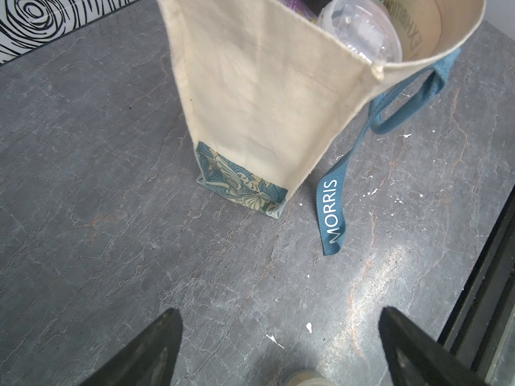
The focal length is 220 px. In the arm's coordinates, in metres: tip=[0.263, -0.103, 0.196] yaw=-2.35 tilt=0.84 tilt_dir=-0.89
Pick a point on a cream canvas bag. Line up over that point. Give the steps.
Cream canvas bag: pixel (274, 85)
Spot straight below the gripper: (262, 294)
Error right in the image ≈ -0.003 m
Error up in the image ≈ 0.122 m
Image right, in the arm's axes = (cos(yaw), sin(yaw)) = (cos(-2.35), sin(-2.35)) = (-0.703, -0.711)
Image up, in the arm's axes = (-sin(yaw), cos(yaw)) = (0.711, -0.703)
Move = error right × image right + error up × image up = -0.003 × (-0.703, -0.711) + 0.122 × (0.711, -0.703) = (0.089, -0.084) m
New position = tip + move = (0.263, -0.103) + (0.089, -0.084) = (0.352, -0.187) m
Distance to move = √(0.089² + (-0.084)²) = 0.122 m
Lined up already (within 0.02 m)? 0.122 ≥ 0.02, so no
